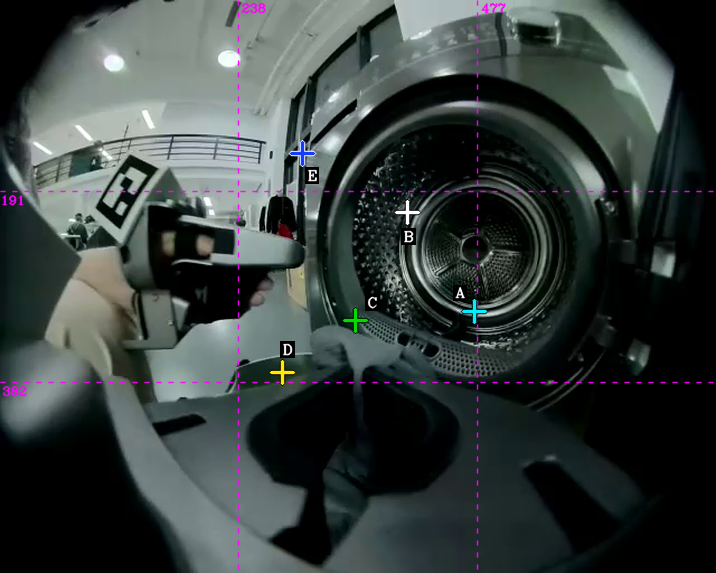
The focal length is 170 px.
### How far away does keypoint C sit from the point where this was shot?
34.2cm

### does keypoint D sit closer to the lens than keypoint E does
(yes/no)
yes

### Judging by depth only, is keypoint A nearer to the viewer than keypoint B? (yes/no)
yes

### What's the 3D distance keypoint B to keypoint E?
331.1cm

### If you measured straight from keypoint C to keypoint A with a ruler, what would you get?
47.4cm

